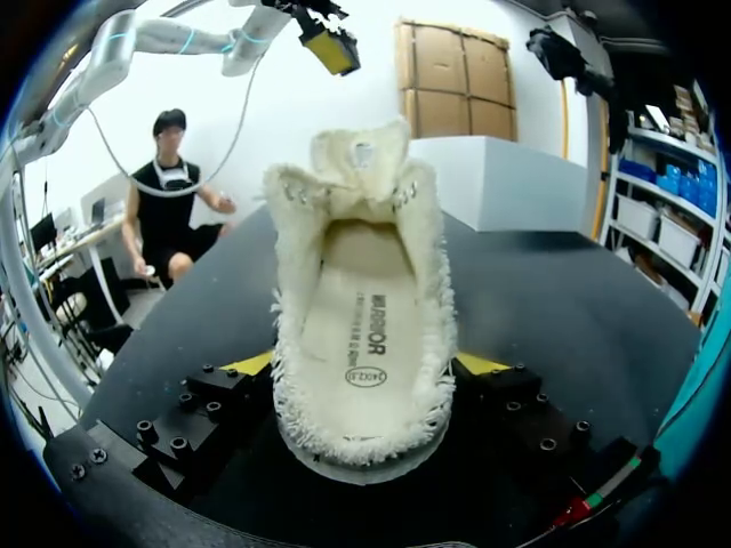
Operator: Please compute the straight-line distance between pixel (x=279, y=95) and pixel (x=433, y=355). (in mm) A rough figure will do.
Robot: 1614mm.
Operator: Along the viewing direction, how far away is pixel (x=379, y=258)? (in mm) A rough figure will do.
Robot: 153mm.
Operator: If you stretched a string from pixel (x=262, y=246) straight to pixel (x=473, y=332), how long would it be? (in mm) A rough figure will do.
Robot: 269mm.
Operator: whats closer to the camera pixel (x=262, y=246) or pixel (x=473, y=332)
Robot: Pixel (x=473, y=332).
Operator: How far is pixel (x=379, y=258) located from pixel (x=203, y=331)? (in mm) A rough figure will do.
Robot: 141mm.
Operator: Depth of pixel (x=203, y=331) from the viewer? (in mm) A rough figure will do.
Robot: 149mm.
